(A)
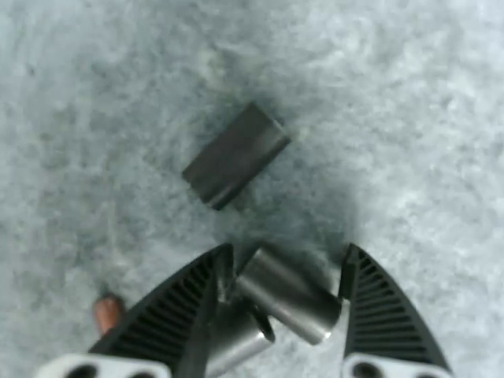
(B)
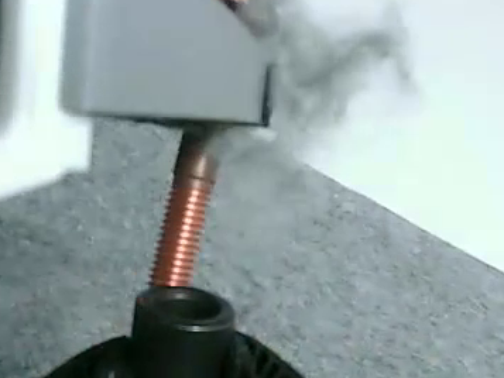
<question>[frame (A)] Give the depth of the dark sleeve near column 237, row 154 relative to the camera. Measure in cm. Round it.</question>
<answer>11 cm.</answer>
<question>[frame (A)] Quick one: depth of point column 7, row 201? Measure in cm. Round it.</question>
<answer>12 cm.</answer>
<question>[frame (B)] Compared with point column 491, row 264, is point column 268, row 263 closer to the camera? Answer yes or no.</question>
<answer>Yes.</answer>
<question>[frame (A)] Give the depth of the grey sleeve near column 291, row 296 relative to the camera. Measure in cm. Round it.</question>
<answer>11 cm.</answer>
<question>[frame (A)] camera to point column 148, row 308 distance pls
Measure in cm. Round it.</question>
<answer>9 cm.</answer>
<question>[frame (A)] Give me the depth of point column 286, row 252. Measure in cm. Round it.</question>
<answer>12 cm.</answer>
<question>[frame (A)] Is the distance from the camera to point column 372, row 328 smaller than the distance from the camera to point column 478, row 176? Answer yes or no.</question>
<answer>Yes.</answer>
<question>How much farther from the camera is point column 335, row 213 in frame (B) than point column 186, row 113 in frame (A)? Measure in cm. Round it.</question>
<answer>31 cm.</answer>
